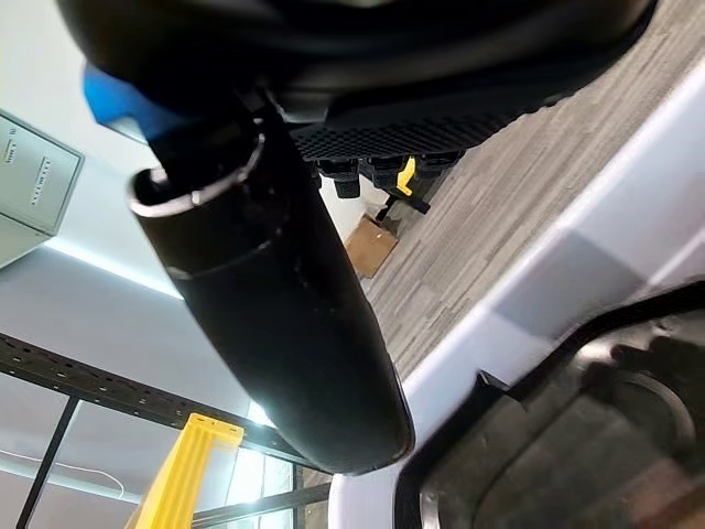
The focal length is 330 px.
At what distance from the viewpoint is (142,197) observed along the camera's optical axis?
48 mm

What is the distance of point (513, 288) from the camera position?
0.705ft

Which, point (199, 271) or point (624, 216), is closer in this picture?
point (199, 271)

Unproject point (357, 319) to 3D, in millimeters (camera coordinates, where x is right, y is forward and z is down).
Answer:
(1, 60, 8)

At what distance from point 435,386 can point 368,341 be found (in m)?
0.20

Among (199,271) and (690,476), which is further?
(690,476)

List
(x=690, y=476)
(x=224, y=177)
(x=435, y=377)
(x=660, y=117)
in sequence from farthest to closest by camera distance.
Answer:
1. (x=435, y=377)
2. (x=660, y=117)
3. (x=690, y=476)
4. (x=224, y=177)

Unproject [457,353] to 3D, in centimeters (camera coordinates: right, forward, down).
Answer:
(7.6, 23.4, 5.5)

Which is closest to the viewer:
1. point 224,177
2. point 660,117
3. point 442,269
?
point 224,177

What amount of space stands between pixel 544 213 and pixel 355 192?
0.86 m

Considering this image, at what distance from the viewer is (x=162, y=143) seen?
4.8 cm

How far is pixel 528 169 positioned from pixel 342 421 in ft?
3.49

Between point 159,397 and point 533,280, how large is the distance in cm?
63.2

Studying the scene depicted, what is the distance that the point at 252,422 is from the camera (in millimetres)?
665

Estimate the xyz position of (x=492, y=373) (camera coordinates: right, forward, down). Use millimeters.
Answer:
(101, 233, 69)

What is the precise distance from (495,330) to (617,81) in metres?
0.94

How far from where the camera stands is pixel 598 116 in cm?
80.5

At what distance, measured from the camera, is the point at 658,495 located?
14.4cm

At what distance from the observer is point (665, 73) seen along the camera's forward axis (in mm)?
691

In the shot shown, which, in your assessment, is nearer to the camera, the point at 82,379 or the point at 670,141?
the point at 670,141

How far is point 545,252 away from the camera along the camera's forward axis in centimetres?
20.5

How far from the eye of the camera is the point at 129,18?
0.130ft

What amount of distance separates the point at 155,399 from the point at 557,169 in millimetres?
1036
